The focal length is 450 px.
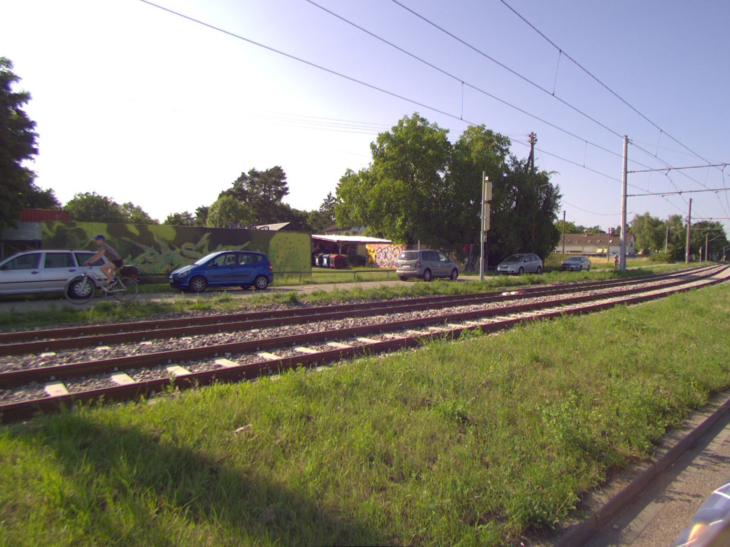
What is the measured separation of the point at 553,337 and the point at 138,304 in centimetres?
1048

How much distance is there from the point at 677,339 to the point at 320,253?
43596 mm

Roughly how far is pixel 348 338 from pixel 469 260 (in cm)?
3166

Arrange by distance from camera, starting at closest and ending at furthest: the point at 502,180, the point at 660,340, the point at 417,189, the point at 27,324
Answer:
the point at 660,340 → the point at 27,324 → the point at 417,189 → the point at 502,180

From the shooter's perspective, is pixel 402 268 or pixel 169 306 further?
pixel 402 268

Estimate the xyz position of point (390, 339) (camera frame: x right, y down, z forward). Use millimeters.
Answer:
(446, 1088, 7769)

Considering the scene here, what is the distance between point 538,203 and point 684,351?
3471 centimetres

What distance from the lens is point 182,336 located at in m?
7.71

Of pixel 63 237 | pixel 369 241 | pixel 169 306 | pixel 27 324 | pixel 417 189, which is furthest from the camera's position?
pixel 369 241

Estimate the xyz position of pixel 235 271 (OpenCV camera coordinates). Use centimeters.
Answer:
(-485, -6, 1700)

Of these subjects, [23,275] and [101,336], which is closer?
[101,336]

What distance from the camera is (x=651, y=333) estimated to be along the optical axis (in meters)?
7.30

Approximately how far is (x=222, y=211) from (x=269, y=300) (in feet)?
193

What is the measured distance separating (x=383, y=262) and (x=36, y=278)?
119 ft

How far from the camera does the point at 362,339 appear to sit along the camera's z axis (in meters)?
7.79

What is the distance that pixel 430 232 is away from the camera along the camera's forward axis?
3755 cm

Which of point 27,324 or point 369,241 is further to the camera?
point 369,241

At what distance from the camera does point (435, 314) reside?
1065 cm

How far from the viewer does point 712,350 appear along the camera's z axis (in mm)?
6653

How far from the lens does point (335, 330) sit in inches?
307

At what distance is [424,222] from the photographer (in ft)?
121

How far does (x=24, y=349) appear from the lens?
6.42 metres

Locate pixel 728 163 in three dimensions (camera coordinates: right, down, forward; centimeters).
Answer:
(2396, -698, 2980)
